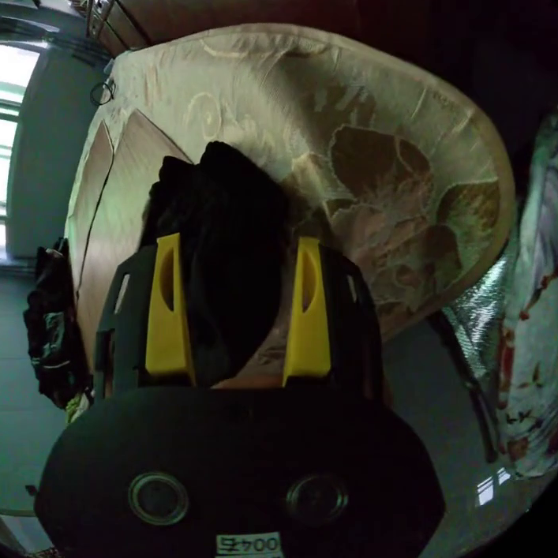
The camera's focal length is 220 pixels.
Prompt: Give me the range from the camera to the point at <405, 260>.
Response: 0.188 meters from the camera.

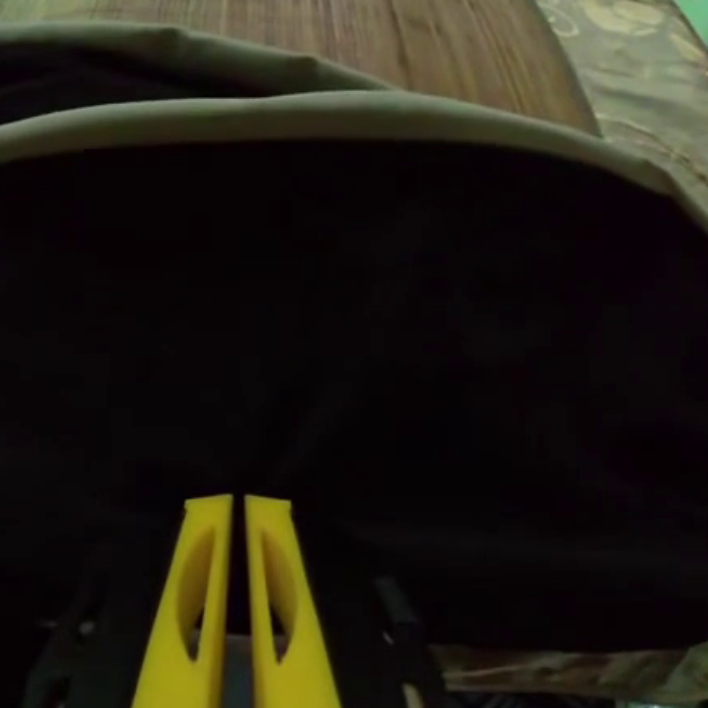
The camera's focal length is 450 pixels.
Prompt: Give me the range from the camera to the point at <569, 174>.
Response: 0.221 meters from the camera.

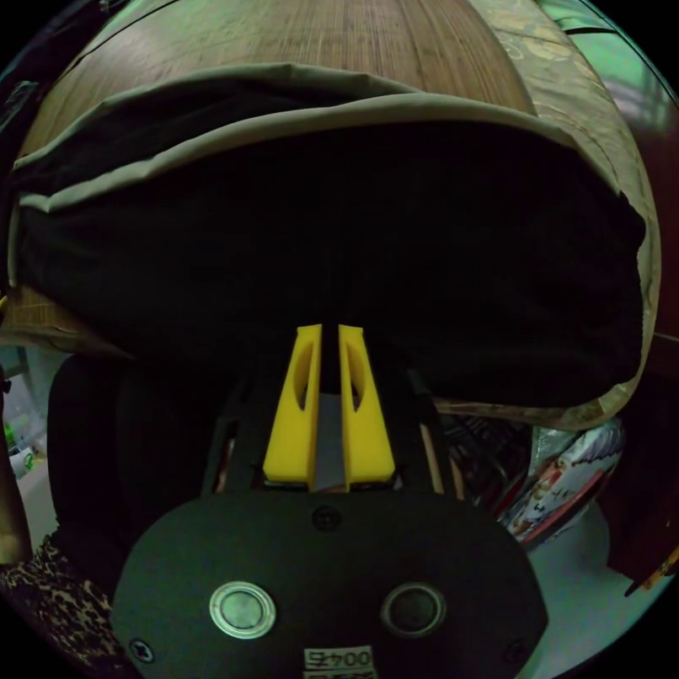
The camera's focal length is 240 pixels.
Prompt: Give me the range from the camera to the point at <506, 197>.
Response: 0.152 meters from the camera.

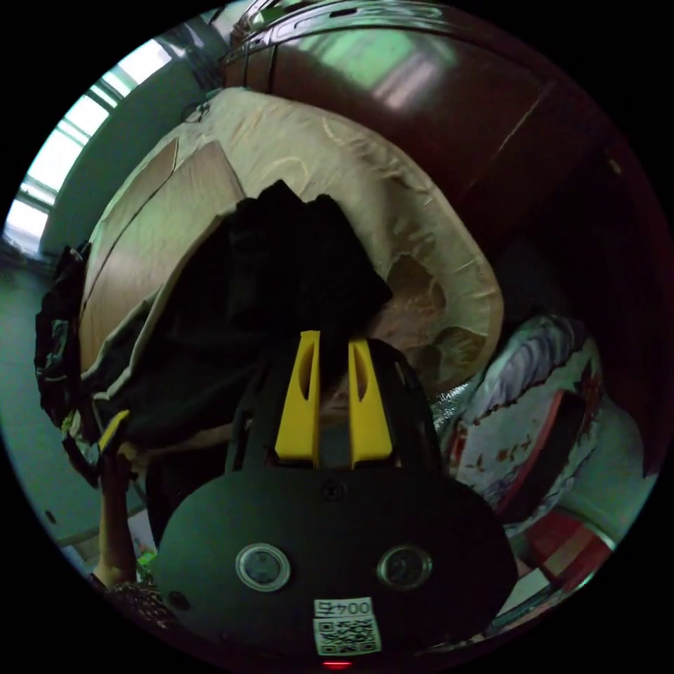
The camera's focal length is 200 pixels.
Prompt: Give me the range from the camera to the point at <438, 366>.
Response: 0.234 meters from the camera.

